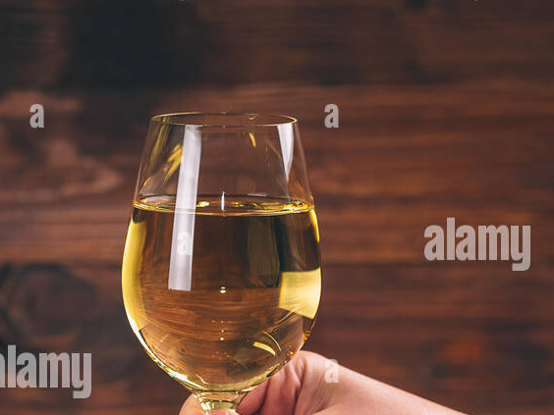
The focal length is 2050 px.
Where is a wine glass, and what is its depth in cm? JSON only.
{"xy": [220, 315], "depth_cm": 77.8}
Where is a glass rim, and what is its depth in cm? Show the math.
Location: (225, 120)
Opposite edges: (149, 119), (298, 122)
Size in the image = √((298 - 149)² + (122 - 119)²) = 149 px
True size ≈ 6.0 cm
Distance = focal length · true size / size in the image = 2050 · 6.0 / 149 = 82.6 cm
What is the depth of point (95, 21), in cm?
105.8
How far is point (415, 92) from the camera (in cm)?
107.1
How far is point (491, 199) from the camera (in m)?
1.080
